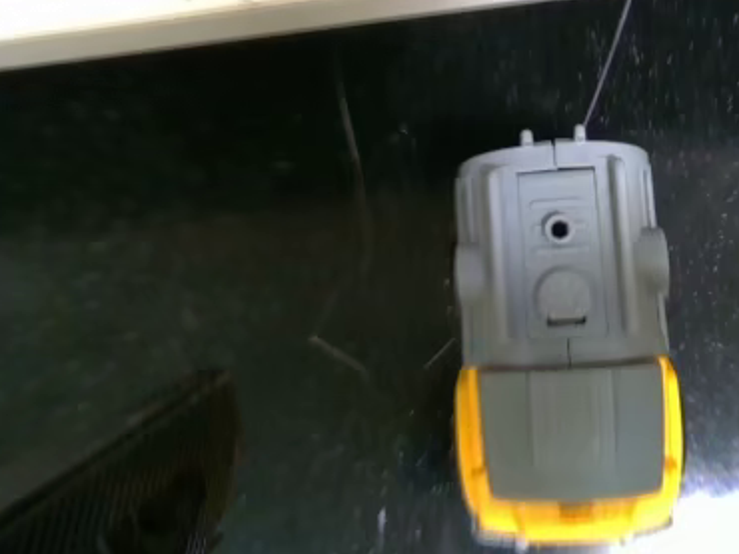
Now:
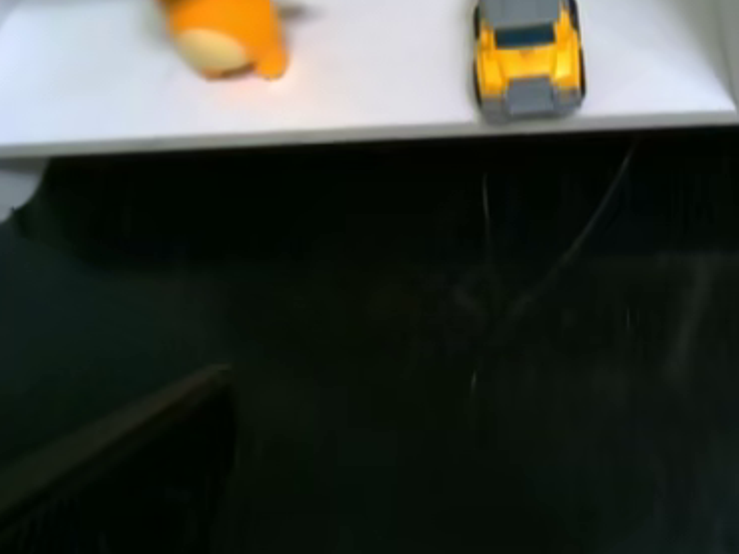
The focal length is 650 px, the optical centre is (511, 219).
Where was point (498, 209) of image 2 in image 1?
[383, 132]
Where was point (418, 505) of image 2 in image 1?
out of view
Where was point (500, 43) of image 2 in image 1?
out of view
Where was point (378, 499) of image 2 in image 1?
out of view
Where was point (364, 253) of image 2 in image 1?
[116, 264]
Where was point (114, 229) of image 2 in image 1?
out of view
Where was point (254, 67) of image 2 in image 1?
out of view
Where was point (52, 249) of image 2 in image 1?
out of view
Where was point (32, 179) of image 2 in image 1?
out of view
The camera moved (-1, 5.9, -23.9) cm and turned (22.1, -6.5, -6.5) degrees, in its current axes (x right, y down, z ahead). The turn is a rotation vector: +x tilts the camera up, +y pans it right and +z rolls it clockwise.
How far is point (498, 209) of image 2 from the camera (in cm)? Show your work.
Same point in image 1: (383, 132)
Lens distortion: small
Without the rotation = (383, 132) rotated by (-22.1, 6.5, 6.5) degrees = (453, 376)
Disparity in y = 376 - 209 = 167 px
Pixels from centre = 376 - 219 = 157 px
Depth = (focal length * move down - pixels from centre * move ahead) / disparity = (650 * 5.9 - 157 * (-23.9)) / 167 = (3835 - (-3752.3)) / 167 = 7587.3 / 167 = 45.4 cm
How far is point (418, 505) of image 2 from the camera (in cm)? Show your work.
Same point in image 1: out of view, so can't triangulate
Depth ≈ 35.1 cm
